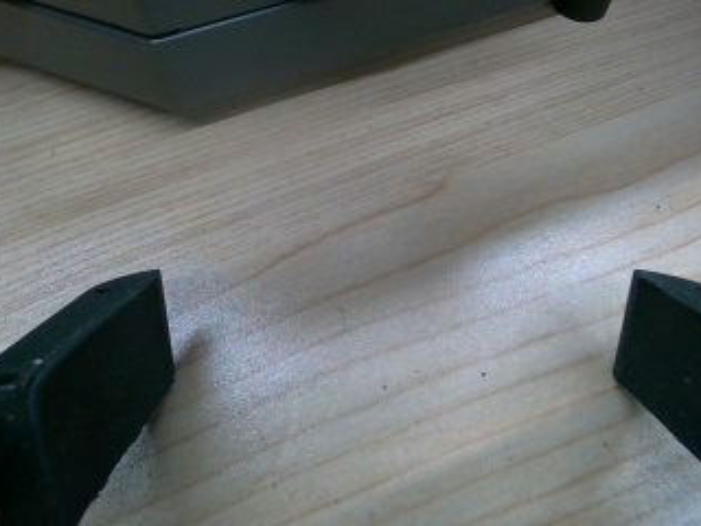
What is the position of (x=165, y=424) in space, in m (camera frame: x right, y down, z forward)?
(-0.036, 0.032, 0.093)

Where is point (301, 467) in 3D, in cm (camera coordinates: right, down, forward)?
(-0.9, 3.9, 8.9)

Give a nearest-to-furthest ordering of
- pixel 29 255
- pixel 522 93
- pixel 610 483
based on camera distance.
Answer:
pixel 610 483, pixel 29 255, pixel 522 93

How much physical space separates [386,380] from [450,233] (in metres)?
0.038

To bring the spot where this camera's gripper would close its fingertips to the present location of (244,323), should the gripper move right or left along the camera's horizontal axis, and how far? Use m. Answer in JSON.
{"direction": "left", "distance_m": 0.031}

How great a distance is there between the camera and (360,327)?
0.102 m

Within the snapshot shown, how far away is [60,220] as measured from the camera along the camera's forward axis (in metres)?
0.114

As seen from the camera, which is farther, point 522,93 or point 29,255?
point 522,93

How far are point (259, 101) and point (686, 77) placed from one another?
0.122 meters

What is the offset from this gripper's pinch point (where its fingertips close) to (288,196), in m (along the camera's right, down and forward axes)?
(-0.024, -0.024, 0.003)

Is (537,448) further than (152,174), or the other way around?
(152,174)

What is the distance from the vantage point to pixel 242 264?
109mm

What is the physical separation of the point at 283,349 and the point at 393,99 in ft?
0.247

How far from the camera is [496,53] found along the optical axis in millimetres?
140

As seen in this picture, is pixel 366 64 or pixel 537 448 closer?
pixel 537 448

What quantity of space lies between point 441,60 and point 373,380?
0.312 ft

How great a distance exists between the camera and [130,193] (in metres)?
0.117

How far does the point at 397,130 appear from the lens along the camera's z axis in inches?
4.97

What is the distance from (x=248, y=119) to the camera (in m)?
0.128

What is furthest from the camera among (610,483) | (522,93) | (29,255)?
(522,93)

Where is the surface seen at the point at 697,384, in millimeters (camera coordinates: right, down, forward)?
(51, 18, 70)

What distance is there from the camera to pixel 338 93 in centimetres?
13.2

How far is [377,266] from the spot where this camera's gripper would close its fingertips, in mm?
9

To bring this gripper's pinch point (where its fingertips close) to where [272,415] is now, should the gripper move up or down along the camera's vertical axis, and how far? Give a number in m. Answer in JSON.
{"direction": "down", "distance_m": 0.023}

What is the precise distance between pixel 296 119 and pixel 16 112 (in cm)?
7.7

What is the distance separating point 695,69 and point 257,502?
0.531ft

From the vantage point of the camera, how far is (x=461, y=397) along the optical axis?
0.313ft
